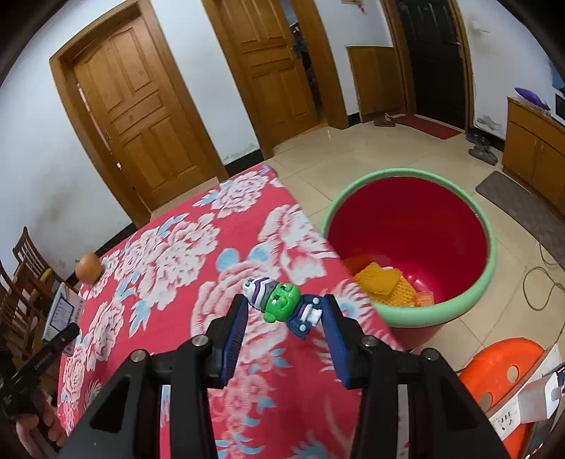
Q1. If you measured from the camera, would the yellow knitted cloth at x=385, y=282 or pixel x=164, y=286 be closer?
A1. Pixel x=164, y=286 is closest.

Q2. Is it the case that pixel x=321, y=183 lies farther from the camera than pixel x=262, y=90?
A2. nope

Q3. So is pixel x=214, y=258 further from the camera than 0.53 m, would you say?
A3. nope

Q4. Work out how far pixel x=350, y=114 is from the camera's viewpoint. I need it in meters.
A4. Pixel x=350, y=114 sits about 1.901 m away.

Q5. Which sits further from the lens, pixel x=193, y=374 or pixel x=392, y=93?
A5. I'd go with pixel x=392, y=93.

